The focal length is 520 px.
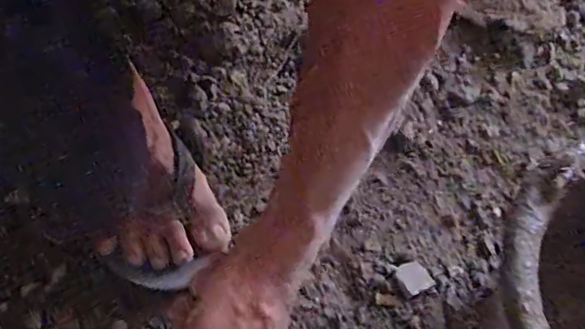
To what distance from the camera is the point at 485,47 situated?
1.842 feet

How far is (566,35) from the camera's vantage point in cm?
57.0

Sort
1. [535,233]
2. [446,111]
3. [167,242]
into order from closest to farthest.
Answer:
[535,233], [167,242], [446,111]

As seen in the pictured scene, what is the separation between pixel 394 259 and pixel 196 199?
0.189 metres

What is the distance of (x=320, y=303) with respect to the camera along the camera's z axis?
46.1 centimetres

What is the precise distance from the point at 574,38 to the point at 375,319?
14.72 inches

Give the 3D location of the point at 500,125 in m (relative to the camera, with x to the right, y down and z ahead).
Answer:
(0.213, -0.040, 0.539)

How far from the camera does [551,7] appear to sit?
1.827 ft

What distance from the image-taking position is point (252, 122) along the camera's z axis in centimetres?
52.1

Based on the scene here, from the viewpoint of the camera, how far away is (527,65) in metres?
0.562

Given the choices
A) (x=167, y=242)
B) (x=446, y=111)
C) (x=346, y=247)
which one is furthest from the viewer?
(x=446, y=111)

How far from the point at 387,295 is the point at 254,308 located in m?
0.179

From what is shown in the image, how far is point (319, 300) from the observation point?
1.517ft

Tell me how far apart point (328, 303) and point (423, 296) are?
0.282 ft

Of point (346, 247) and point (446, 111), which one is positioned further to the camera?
point (446, 111)

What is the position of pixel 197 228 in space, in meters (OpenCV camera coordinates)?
(-0.083, 0.055, 0.447)

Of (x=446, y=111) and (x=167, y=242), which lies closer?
(x=167, y=242)

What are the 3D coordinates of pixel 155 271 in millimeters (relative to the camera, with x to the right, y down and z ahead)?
(-118, 93, 442)

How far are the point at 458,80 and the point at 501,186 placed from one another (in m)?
0.119

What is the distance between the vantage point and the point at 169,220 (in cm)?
44.5

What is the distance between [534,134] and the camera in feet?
1.769

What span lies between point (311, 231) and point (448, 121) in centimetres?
28.5

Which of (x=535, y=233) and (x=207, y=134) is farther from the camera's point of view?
(x=207, y=134)
